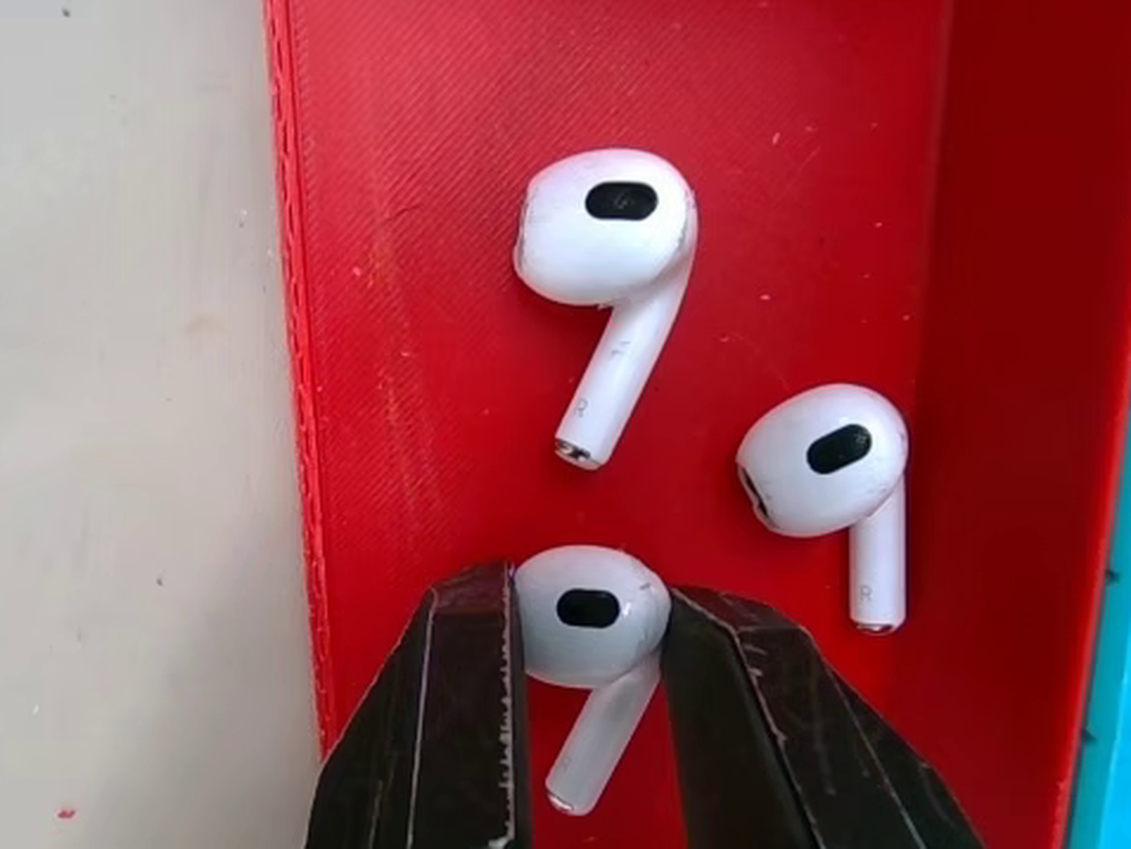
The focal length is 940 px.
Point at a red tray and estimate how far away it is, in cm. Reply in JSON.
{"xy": [923, 160], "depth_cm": 10.2}
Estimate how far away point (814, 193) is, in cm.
10.1
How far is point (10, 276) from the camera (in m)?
0.095
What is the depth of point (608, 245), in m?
0.089
